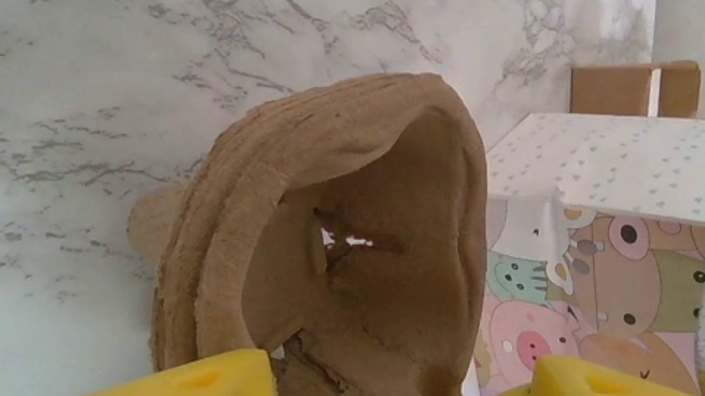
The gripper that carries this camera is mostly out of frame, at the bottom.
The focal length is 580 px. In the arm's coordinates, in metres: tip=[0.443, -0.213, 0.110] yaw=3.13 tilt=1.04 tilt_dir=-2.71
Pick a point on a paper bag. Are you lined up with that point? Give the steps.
Paper bag: pixel (607, 278)
Going straight down, the gripper lands at: (94, 286)
Gap right in the image ≈ 0.188 m
Gap up in the image ≈ -0.028 m
Image right, in the arm's axes = (cos(yaw), sin(yaw)) = (cos(3.13), sin(3.13)) = (-1.000, 0.012)
Image up, in the arm's axes = (-sin(yaw), cos(yaw)) = (-0.012, -1.000)
Move = gap right · image right + gap up · image up = 0.188 · (-1.000, 0.012) + (-0.028) · (-0.012, -1.000) = (-0.188, 0.030) m
Target = tip + move = (0.443, -0.213) + (-0.188, 0.030) = (0.255, -0.183) m
Length of the move = √((-0.188)² + 0.030²) = 0.190 m
Lined up (within 0.02 m)? 0.190 ≥ 0.02, so no
